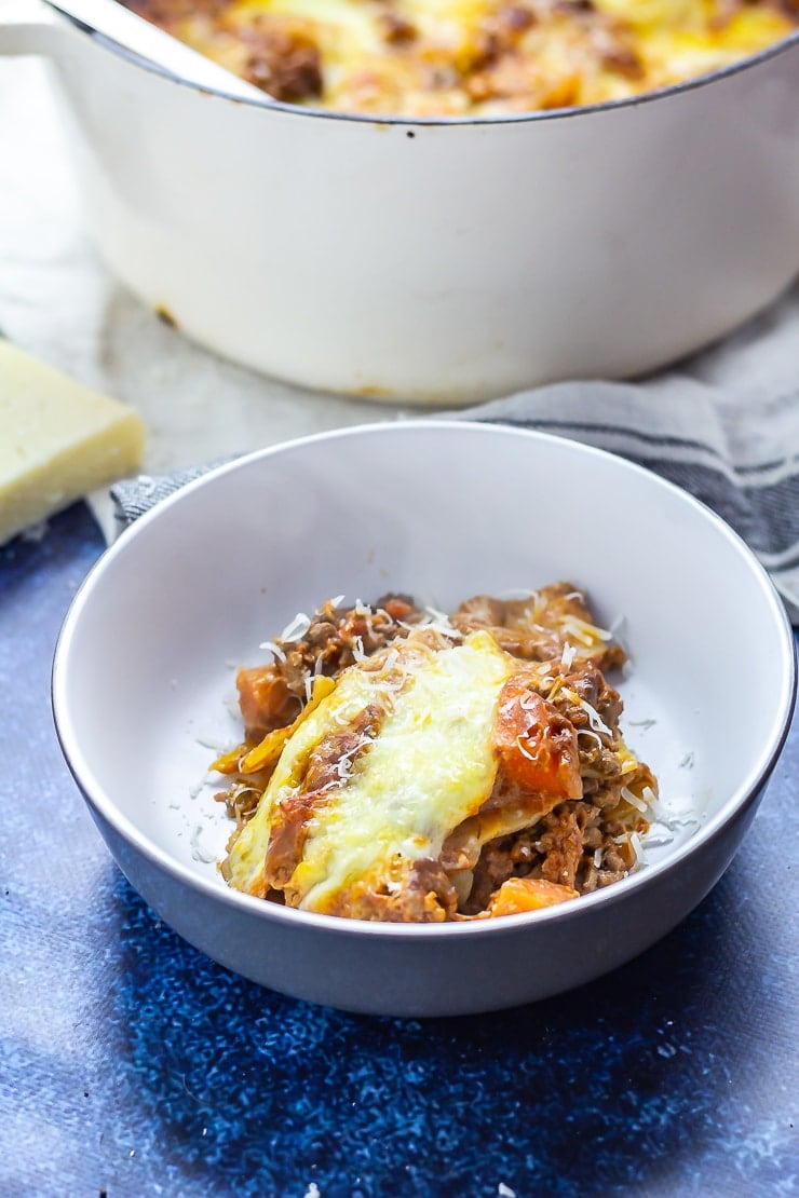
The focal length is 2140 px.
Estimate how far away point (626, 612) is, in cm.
57.2
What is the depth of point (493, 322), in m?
0.640
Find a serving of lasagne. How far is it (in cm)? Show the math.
Location: (435, 762)
Opposite edges: (219, 794), (622, 740)
Apparent size = √((622 - 219)² + (794 - 740)²) = 407 px
Real size ≈ 9.2 cm
Distance from the camera = focal length × real size / apparent size = 2140 × 9.2 / 407 = 48.4 cm
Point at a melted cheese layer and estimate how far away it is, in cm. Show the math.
Location: (387, 774)
Opposite edges: (260, 894), (500, 650)
Apparent size = √((500 - 260)² + (894 - 650)²) = 342 px
Real size ≈ 7.6 cm
Distance from the camera = focal length × real size / apparent size = 2140 × 7.6 / 342 = 47.6 cm
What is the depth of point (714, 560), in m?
0.545
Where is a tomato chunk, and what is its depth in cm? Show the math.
Location: (537, 743)
Opposite edges: (506, 682), (565, 798)
Apparent size = √((565 - 506)² + (798 - 682)²) = 130 px
Real size ≈ 2.9 cm
Distance from the camera = focal length × real size / apparent size = 2140 × 2.9 / 130 = 47.7 cm
